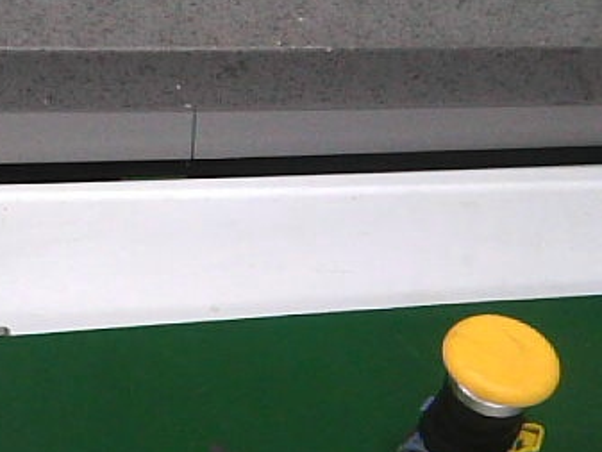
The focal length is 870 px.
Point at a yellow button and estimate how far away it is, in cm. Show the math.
Location: (497, 356)
Edge pixels: (443, 360), (558, 360)
Span in pixels = 558 − 443 = 115 px
Actual span ≈ 3.7 cm
Depth = focal length × actual span ÷ span in pixels = 870 × 3.7 ÷ 115 = 28.0 cm
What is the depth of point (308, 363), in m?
0.38
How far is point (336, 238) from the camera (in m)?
0.54
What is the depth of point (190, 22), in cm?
51.6
